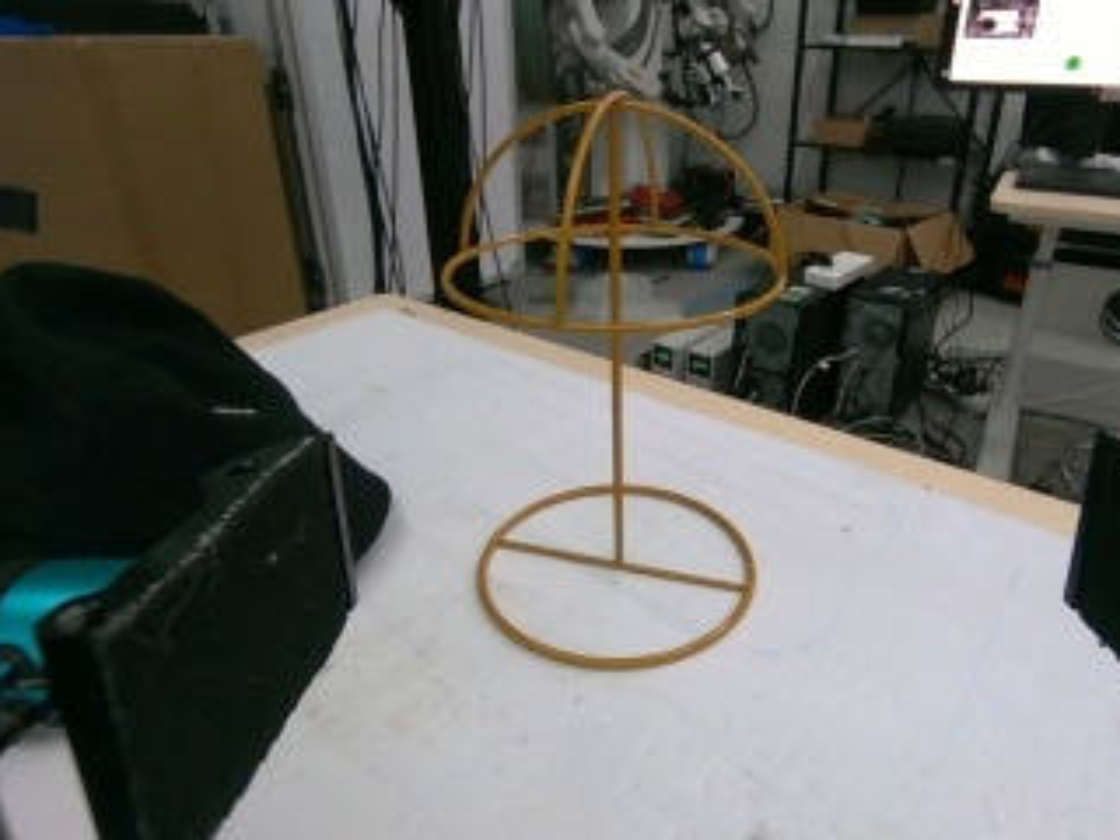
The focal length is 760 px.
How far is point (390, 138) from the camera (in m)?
1.510
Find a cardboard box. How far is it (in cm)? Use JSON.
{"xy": [908, 236], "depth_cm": 243.9}
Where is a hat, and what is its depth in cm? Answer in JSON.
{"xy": [71, 407], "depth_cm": 34.3}
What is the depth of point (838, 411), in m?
1.862
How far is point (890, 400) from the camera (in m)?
1.789
